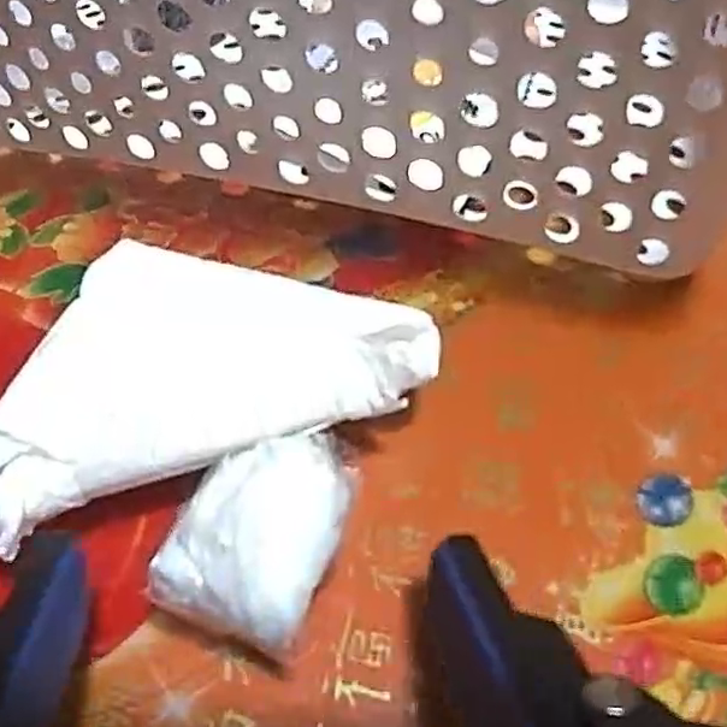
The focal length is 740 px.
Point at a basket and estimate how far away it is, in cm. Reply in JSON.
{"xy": [325, 10], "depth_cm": 14.0}
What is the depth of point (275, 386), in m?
0.14
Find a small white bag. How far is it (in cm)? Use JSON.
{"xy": [253, 545], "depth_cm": 11.8}
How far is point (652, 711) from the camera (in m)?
0.07
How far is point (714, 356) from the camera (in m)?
0.16
